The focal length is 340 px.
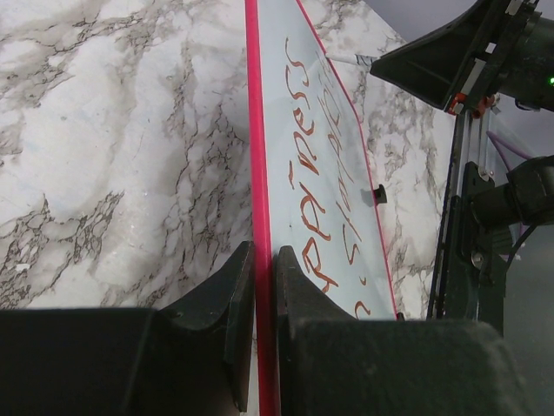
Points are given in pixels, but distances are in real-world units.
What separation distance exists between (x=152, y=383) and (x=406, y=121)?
58.4cm

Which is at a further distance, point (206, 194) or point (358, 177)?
point (358, 177)

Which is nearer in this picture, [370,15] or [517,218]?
[517,218]

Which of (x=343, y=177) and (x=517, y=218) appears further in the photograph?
(x=517, y=218)

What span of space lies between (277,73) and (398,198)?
32.7cm

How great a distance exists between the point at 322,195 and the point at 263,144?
0.258ft

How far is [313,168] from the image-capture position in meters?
0.229

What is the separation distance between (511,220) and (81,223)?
1.842 ft

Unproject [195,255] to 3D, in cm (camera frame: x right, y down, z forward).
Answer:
(-7.5, 4.3, 31.2)

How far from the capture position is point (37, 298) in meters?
0.245

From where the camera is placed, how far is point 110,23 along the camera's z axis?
35.0 centimetres

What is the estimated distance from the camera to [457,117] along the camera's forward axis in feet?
2.112

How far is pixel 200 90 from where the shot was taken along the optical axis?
376 mm

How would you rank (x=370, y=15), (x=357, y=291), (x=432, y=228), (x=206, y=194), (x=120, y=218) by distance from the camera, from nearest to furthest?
1. (x=357, y=291)
2. (x=120, y=218)
3. (x=206, y=194)
4. (x=432, y=228)
5. (x=370, y=15)

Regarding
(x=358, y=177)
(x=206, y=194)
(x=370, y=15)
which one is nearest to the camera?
(x=206, y=194)

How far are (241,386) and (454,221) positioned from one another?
20.08 inches

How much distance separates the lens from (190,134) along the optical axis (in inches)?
13.82

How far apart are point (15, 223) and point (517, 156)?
849mm

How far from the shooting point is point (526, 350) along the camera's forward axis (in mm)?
501

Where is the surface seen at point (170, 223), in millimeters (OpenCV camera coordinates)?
(-97, 14, 310)

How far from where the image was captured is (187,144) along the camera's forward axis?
346mm

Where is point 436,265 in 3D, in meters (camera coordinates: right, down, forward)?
(0.223, 0.080, 0.473)

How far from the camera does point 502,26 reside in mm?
248
